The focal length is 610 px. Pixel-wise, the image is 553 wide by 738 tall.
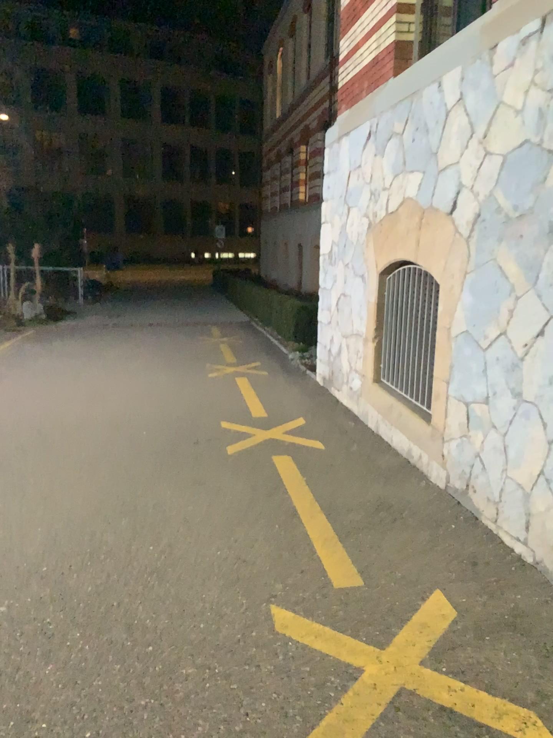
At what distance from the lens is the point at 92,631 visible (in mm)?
2574

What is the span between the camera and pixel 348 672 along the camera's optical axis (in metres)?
2.26

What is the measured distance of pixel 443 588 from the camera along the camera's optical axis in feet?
9.48

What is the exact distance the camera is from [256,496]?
4066 mm

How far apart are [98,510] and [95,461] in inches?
35.8

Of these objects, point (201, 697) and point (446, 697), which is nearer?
point (446, 697)

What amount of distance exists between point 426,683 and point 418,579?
1050mm

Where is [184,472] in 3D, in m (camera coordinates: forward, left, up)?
(4.50, 0.67, -0.82)

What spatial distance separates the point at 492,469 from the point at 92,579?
86.0 inches

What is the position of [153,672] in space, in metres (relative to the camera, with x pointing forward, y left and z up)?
(2.32, 0.46, -1.17)

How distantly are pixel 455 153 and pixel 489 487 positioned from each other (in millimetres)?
1991

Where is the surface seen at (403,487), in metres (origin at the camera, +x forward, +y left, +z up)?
(4.18, -0.87, -0.86)

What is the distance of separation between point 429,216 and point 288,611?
2781mm

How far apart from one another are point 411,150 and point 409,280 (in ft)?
3.14

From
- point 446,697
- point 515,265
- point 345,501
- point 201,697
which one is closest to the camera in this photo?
point 446,697

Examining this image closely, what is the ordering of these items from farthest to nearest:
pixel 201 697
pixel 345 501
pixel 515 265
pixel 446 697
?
pixel 345 501, pixel 515 265, pixel 201 697, pixel 446 697

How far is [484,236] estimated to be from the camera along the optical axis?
3.44 m

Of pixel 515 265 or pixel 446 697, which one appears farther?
pixel 515 265

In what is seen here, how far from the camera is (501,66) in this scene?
122 inches

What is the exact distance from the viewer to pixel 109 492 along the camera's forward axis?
410 centimetres

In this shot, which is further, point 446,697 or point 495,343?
point 495,343

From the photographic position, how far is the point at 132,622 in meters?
2.63

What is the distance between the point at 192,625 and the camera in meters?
2.60
